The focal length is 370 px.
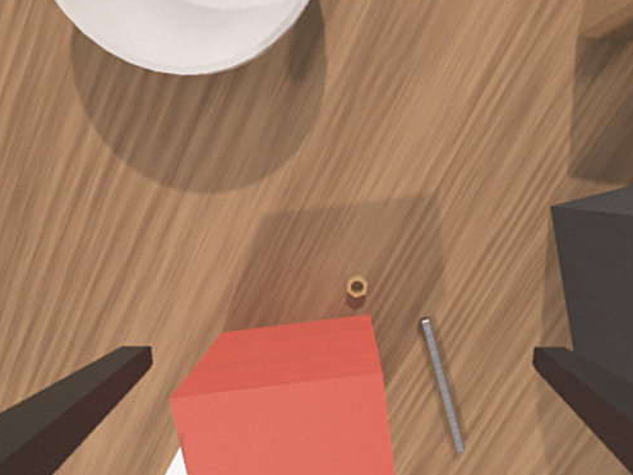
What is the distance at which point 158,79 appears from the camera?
0.179 metres

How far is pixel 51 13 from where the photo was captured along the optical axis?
17.8 cm

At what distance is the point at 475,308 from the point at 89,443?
225 mm

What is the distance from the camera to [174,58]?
0.162 meters

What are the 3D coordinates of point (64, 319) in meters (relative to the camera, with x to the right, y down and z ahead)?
(-0.131, 0.043, 0.200)

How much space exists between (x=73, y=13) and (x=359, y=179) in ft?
0.426

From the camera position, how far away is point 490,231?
0.178 meters

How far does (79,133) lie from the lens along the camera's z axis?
18.5 cm

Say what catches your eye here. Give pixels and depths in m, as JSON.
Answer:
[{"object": "nut", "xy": [356, 291], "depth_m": 0.185}, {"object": "block", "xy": [285, 414], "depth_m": 0.134}]

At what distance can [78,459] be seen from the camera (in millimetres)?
212

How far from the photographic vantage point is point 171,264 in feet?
0.629

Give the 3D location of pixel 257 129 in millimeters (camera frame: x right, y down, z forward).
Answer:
(-28, -51, 179)

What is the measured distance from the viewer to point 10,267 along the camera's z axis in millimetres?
198
